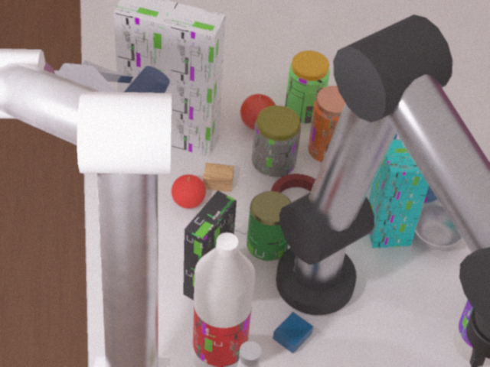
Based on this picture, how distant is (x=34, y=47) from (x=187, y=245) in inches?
72.85

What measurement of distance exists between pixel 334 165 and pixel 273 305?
1.225 ft

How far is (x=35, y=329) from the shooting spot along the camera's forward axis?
269.2cm

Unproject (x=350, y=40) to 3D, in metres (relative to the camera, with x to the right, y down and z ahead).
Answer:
(0.221, -0.300, 2.222)

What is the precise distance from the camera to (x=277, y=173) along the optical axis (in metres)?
1.96

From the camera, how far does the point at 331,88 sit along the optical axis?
1.92 metres

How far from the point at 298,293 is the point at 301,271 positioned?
0.04 metres

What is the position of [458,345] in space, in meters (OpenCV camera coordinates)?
(0.352, 0.266, 1.738)

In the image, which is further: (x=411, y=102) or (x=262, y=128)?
(x=262, y=128)

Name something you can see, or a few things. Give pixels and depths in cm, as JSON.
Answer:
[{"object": "bowl", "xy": [436, 228], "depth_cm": 190.7}, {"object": "can", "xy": [266, 226], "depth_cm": 176.7}]

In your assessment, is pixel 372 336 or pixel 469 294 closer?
pixel 469 294

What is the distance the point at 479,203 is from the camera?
50.51 inches

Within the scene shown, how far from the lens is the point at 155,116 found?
48.37 inches

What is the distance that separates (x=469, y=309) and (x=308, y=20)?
32.76 inches

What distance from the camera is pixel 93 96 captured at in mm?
1244

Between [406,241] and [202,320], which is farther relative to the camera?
[406,241]

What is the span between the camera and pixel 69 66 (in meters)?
1.63

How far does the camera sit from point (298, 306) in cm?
176.8
